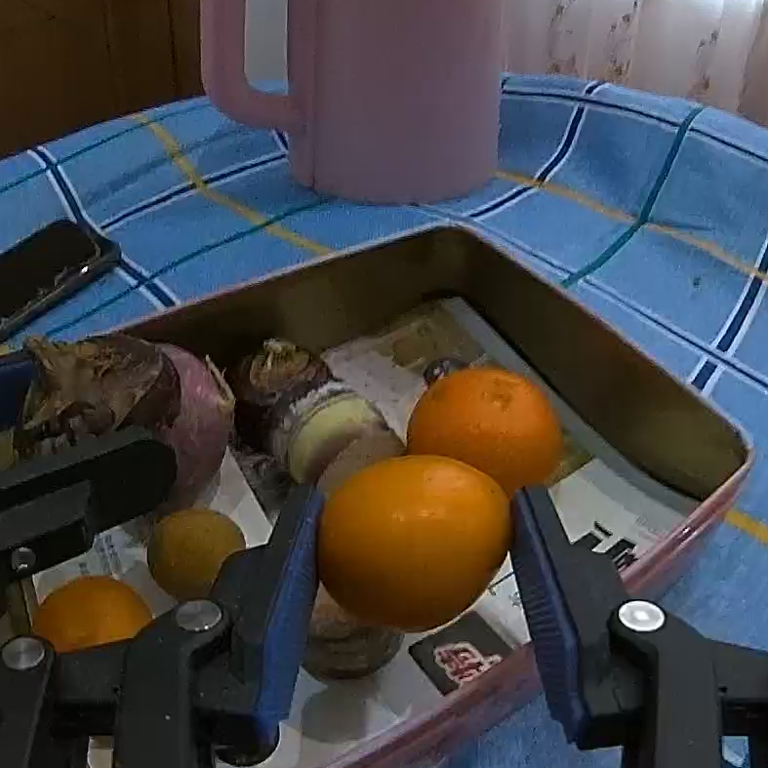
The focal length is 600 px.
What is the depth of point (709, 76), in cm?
100.5
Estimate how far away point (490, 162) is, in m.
0.369
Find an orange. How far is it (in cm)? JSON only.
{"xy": [414, 535], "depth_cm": 10.3}
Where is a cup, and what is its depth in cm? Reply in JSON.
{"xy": [386, 112], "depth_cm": 32.0}
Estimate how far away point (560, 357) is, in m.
0.212
